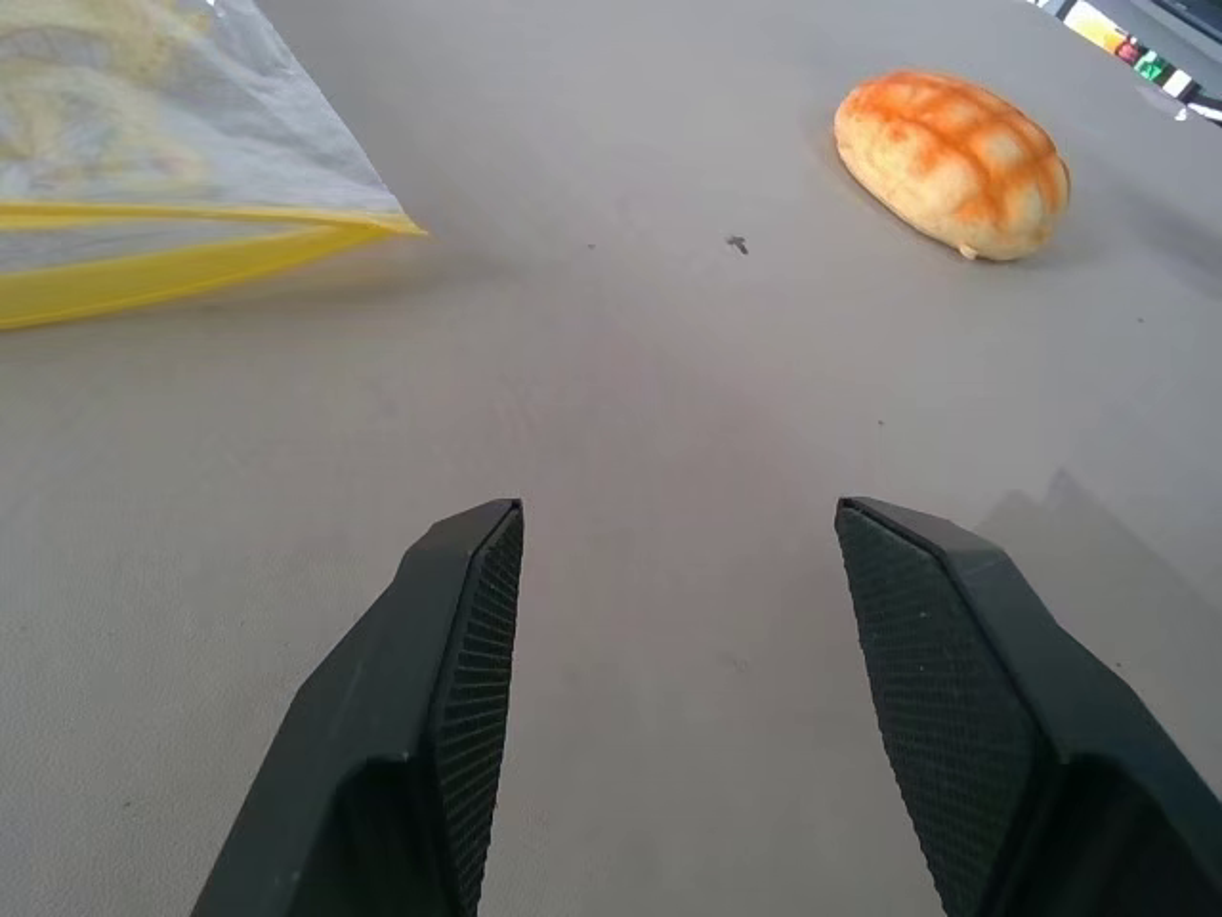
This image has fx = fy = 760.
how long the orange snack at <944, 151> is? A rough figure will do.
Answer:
around 0.09 m
